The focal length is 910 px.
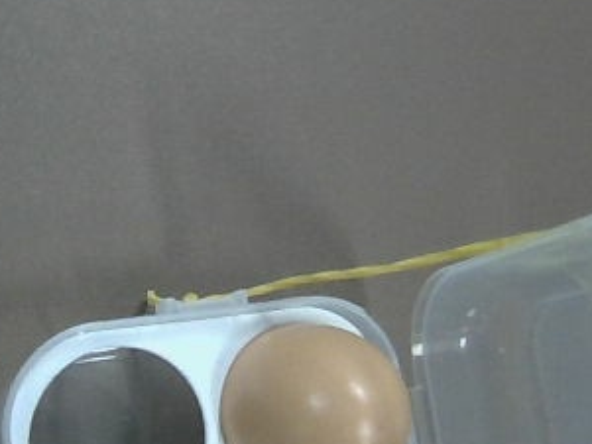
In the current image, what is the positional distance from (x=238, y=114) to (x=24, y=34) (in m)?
0.065

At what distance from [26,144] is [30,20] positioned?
0.036 metres

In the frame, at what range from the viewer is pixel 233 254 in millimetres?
264

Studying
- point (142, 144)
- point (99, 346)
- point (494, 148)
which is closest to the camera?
point (99, 346)

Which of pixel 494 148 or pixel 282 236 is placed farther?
pixel 494 148

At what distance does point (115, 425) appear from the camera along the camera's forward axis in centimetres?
23.3

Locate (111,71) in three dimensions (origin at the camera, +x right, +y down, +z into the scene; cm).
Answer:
(-5.3, -4.3, 26.1)

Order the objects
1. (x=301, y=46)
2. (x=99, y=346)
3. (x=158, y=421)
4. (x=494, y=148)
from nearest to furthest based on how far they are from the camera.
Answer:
(x=99, y=346), (x=158, y=421), (x=301, y=46), (x=494, y=148)

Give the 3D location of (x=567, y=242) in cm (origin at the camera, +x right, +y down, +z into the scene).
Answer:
(5.6, 0.4, 19.2)

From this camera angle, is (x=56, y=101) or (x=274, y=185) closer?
(x=56, y=101)

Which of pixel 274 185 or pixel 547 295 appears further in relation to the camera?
pixel 274 185

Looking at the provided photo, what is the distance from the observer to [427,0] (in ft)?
1.056

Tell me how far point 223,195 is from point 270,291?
0.103 ft

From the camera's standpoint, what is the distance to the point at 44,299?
0.235 metres

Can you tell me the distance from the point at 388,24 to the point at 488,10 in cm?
4.5

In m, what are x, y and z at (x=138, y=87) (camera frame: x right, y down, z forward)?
(-0.045, -0.039, 0.264)

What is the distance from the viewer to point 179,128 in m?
0.266

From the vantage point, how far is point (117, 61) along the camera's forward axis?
10.34 inches

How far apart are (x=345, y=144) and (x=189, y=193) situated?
5.7cm

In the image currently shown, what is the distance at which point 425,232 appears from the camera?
0.297m

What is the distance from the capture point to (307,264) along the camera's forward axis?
27.4 cm

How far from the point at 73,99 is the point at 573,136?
18.2 centimetres

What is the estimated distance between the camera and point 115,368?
0.779 ft
